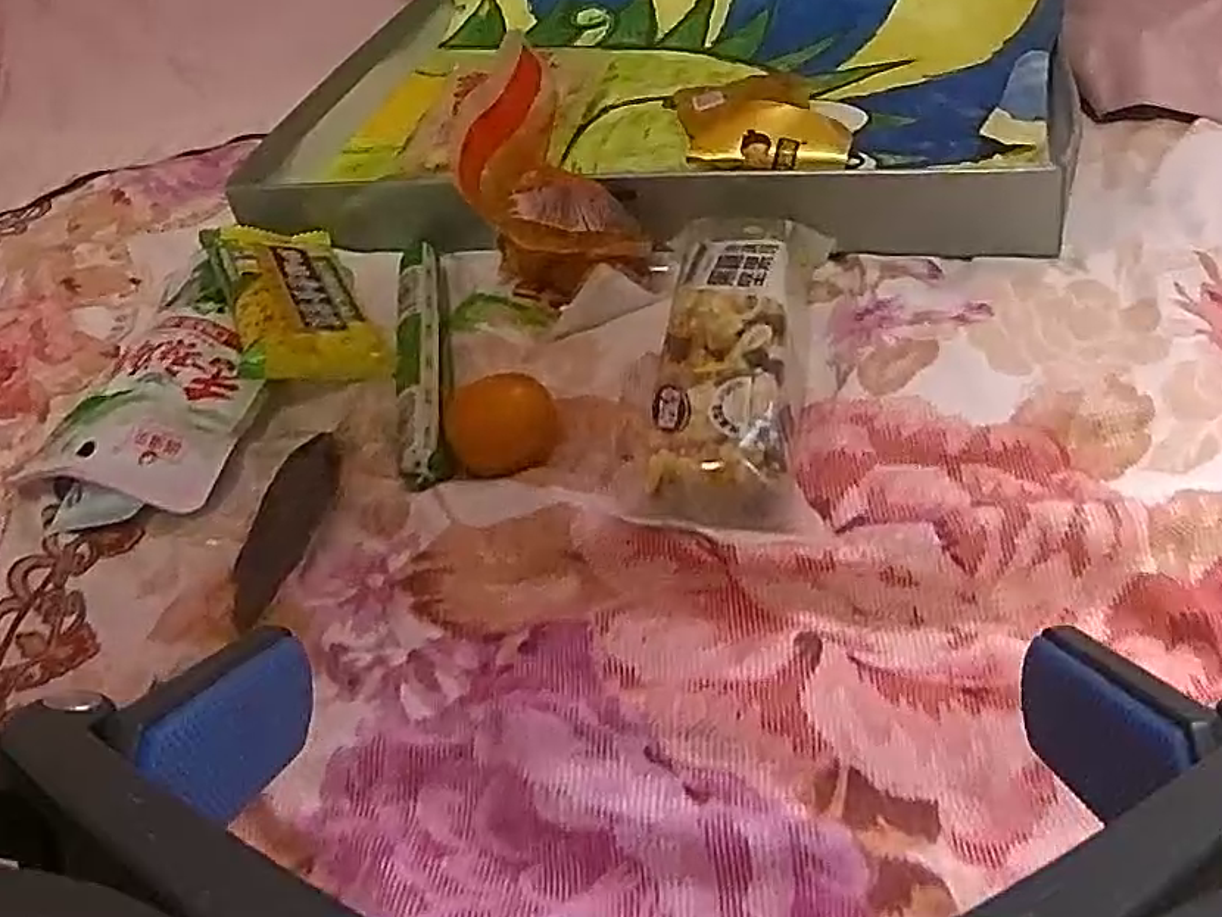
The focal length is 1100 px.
Width-wise, the nut bar at x=722, y=396 comes in at 41 millimetres.
From the grey tray at x=655, y=215 to the nut bar at x=722, y=396 it is 122 millimetres.
From the yellow-green bar at x=302, y=303 to the green stick at x=420, y=374 it is 67 millimetres.
From the camera's viewpoint, the closer of the gold packet and the nut bar at x=722, y=396 is the nut bar.
As the crow flies, the orange wrapped snack at x=560, y=227 to the white-green pouch at x=162, y=411 is 149 millimetres.
